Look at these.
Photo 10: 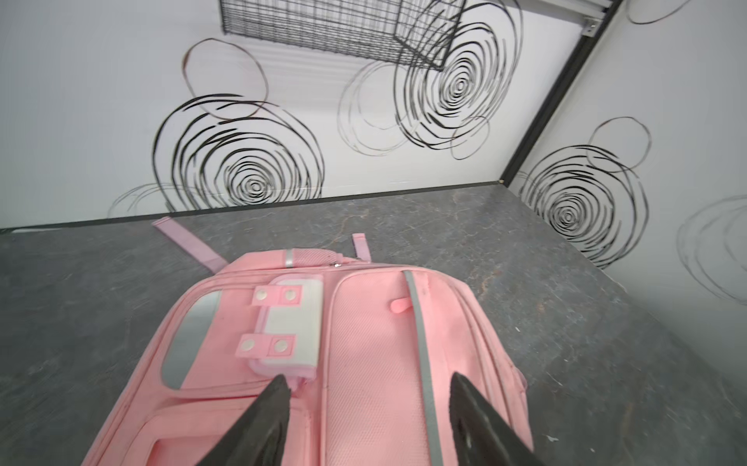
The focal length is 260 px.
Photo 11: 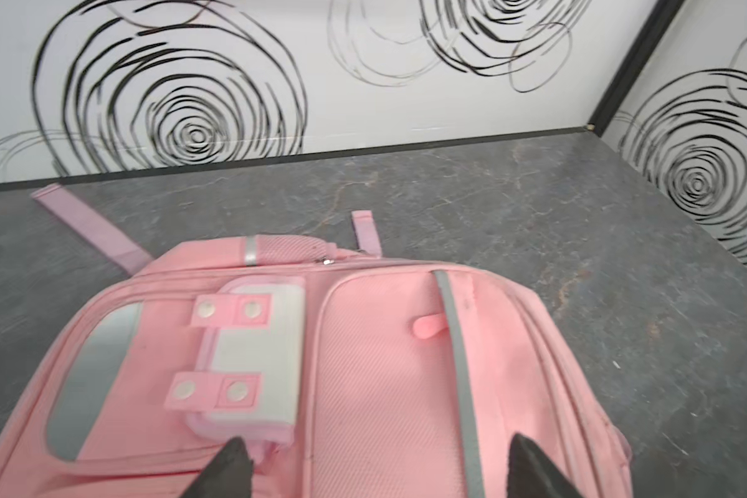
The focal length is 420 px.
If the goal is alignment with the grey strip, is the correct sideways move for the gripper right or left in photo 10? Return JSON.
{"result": "left"}
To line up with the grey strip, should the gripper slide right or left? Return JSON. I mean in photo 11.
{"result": "left"}
